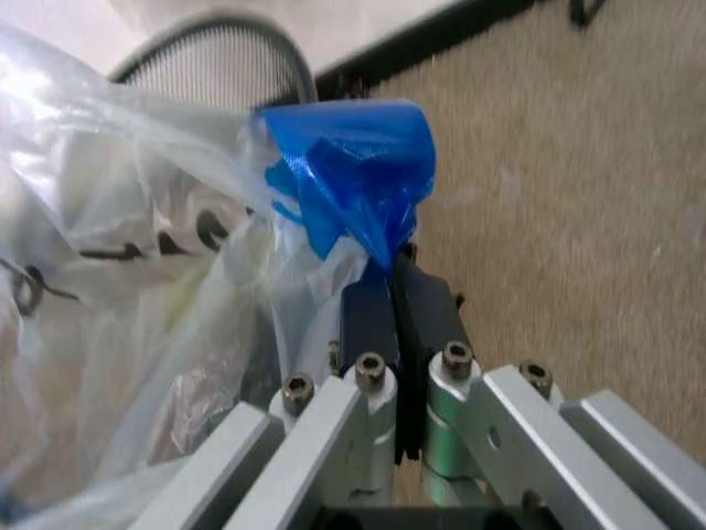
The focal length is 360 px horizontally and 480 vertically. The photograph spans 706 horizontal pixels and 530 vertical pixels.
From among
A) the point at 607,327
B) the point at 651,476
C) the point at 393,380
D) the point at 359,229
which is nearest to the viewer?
the point at 651,476

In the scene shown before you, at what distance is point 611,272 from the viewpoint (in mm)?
338

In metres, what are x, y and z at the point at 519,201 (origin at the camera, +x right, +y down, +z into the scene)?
(0.192, -0.056, 0.397)

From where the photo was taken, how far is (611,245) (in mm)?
346

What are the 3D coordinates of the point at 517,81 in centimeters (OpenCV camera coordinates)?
(21.7, -17.9, 45.1)

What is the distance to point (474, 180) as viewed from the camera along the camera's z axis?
0.427 metres

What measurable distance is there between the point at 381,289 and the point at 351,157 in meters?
0.033

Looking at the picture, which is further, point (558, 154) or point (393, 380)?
point (558, 154)

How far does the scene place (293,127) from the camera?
11.8 cm

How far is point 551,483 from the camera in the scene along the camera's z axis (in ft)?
0.202

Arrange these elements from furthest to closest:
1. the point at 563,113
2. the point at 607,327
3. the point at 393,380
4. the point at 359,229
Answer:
1. the point at 563,113
2. the point at 607,327
3. the point at 359,229
4. the point at 393,380

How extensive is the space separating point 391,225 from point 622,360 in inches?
11.99

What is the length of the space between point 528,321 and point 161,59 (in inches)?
14.12

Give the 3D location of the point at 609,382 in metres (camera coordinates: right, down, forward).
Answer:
(0.230, 0.074, 0.310)

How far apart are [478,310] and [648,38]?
0.314 metres

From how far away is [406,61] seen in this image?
510mm

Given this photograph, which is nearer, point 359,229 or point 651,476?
point 651,476

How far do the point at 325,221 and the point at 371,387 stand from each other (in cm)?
4.8

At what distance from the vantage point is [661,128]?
0.367 m

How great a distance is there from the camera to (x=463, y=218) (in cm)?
41.5

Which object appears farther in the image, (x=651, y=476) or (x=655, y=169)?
(x=655, y=169)

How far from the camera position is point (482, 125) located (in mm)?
450

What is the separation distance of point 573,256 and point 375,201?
12.68 inches
